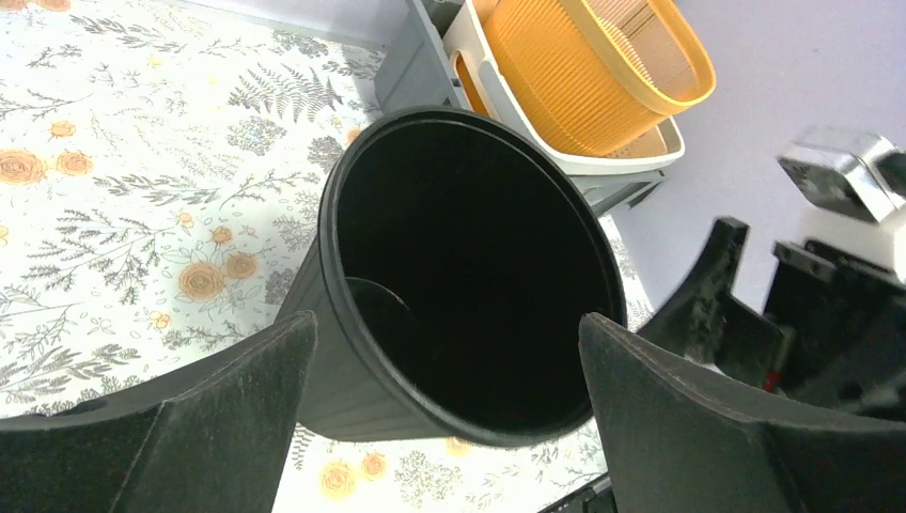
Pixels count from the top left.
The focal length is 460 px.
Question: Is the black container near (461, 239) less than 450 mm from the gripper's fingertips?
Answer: yes

